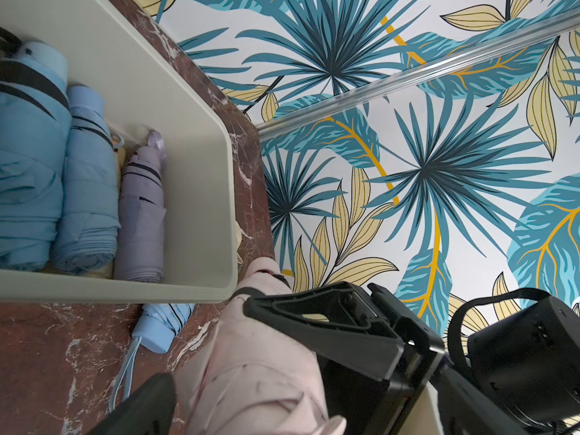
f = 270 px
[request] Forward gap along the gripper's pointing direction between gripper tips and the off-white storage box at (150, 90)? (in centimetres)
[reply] 25.4 cm
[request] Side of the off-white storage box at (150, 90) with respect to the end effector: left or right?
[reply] left
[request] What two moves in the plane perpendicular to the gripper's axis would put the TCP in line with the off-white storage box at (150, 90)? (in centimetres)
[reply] left 16.0 cm, then up 7.8 cm
